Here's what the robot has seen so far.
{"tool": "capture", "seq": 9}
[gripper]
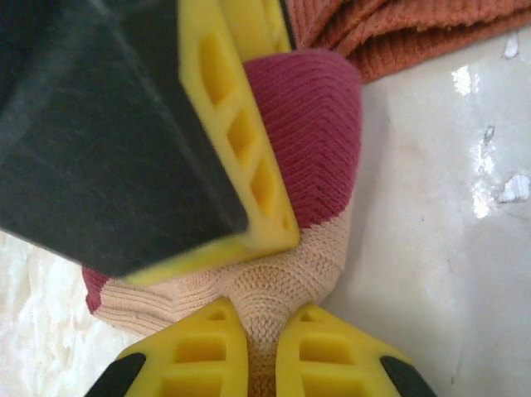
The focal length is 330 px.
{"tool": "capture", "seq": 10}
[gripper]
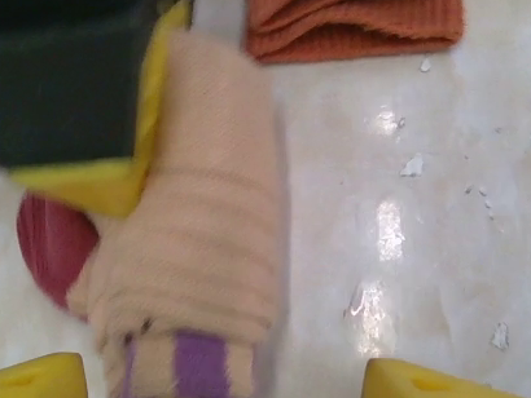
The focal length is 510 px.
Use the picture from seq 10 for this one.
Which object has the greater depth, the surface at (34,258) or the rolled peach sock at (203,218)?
surface at (34,258)

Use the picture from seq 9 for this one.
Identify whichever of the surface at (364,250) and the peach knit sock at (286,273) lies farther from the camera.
surface at (364,250)

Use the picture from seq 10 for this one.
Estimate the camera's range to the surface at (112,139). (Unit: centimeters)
11.5

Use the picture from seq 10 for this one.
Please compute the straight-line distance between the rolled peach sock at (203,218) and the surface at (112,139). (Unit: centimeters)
3.0

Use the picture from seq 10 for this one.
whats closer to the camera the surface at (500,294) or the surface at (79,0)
surface at (79,0)

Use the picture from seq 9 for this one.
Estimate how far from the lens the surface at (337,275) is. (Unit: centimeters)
9.0

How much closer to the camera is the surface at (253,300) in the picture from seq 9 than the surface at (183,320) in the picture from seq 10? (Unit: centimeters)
4.0

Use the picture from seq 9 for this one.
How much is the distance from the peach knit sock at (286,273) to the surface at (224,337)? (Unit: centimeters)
2.1

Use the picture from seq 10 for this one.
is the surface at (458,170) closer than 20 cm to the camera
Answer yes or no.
Yes

